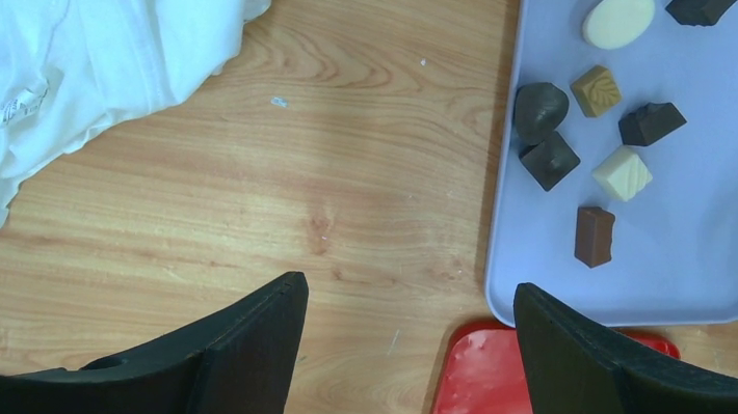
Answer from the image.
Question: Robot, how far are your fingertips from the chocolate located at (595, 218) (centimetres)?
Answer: 18 centimetres

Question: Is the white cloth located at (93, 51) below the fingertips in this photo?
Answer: no

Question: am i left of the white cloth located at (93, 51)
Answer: no

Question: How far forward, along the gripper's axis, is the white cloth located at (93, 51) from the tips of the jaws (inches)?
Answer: 3 inches

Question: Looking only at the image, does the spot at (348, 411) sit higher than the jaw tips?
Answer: no

